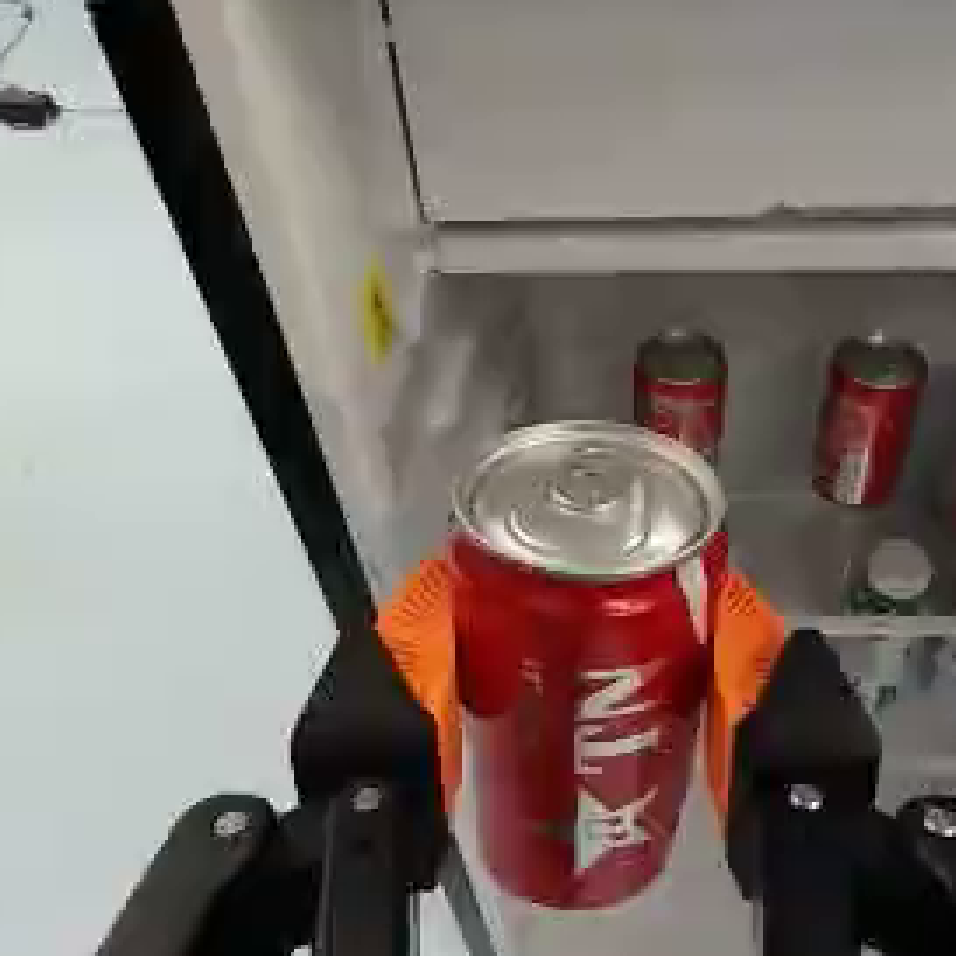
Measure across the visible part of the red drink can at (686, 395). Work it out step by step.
Actual span ≈ 5.5 cm
Opposite edges: (635, 395), (723, 395)
Span in pixels = 723 - 635 = 88 px
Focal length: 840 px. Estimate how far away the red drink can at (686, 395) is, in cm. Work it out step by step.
Depth = focal length × actual span / span in pixels = 840 × 5.5 / 88 = 52.5 cm
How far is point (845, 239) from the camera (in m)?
0.319
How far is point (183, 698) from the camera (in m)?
0.898
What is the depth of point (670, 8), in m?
0.244
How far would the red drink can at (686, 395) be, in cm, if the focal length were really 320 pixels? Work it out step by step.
Depth = focal length × actual span / span in pixels = 320 × 5.5 / 88 = 20.0 cm
